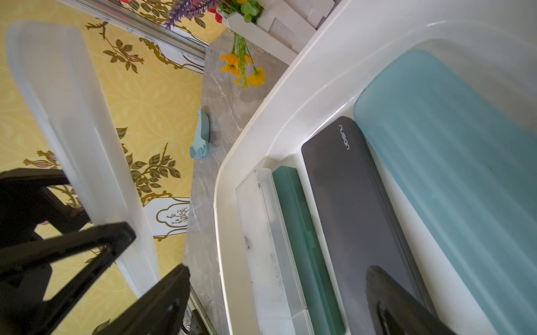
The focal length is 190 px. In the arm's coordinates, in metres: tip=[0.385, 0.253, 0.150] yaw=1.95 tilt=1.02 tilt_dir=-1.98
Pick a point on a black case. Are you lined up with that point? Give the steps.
Black case: at (357, 208)
Spot straight below the gripper: (371, 246)
Error right in the image ≈ -0.010 m
Error up in the image ≈ 0.031 m
Image right, in the arm's axes = (cos(yaw), sin(yaw)) = (cos(1.95), sin(1.95)) = (-0.370, 0.929)
Image up, in the arm's axes = (-sin(yaw), cos(yaw)) = (-0.929, -0.370)
Move = error right × image right + error up × image up = -0.010 × (-0.370, 0.929) + 0.031 × (-0.929, -0.370) = (-0.025, -0.021) m
Target = tip + move = (0.385, 0.253) + (-0.025, -0.021) = (0.360, 0.232) m
Length of the move = √((-0.025)² + (-0.021)²) = 0.033 m
Lined up (within 0.02 m)? 0.033 ≥ 0.02, so no
